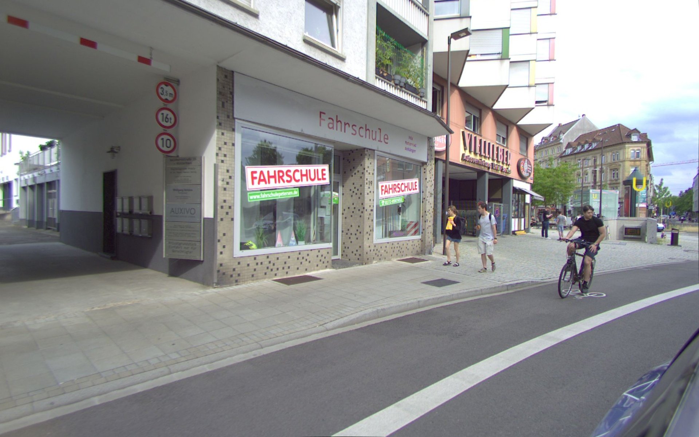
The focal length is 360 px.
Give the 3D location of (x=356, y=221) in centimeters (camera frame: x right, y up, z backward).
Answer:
(33, -18, -960)

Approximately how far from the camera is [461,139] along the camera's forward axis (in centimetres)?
1685

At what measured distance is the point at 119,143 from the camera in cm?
948

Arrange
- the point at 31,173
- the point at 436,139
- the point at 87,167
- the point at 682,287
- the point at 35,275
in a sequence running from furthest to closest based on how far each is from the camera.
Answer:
the point at 31,173 → the point at 436,139 → the point at 87,167 → the point at 682,287 → the point at 35,275

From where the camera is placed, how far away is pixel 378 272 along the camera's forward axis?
831 cm

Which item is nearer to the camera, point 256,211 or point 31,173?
point 256,211

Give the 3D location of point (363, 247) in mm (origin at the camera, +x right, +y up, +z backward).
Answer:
(492, -828, -9451)

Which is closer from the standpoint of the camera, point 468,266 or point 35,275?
point 35,275

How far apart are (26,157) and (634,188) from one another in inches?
1772

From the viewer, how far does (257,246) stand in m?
7.25

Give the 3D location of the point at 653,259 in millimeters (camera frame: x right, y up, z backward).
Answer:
(11507, -1634, -13471)

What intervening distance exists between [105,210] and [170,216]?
5073mm

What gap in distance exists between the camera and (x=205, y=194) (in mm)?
6248

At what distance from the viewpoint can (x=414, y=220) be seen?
12.0m

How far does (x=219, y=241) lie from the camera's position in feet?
20.9

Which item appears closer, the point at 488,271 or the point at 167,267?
the point at 167,267

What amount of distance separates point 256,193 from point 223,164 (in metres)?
0.86

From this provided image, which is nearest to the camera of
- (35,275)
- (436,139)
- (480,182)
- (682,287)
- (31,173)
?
(35,275)

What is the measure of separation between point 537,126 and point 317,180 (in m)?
21.7

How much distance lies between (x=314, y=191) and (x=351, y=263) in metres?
1.98

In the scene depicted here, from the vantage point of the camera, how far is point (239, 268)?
261 inches

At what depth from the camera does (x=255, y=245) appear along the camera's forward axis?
6966 mm

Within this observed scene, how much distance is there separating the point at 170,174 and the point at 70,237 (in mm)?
9148
